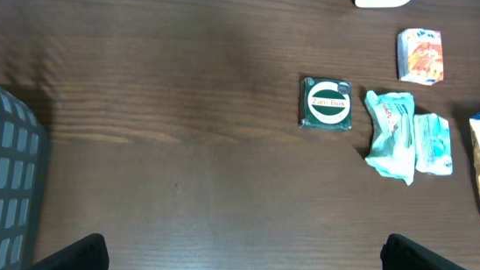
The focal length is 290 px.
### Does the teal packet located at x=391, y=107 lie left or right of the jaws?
right

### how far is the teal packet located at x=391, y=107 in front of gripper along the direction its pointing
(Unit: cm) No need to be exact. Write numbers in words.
twenty-nine centimetres

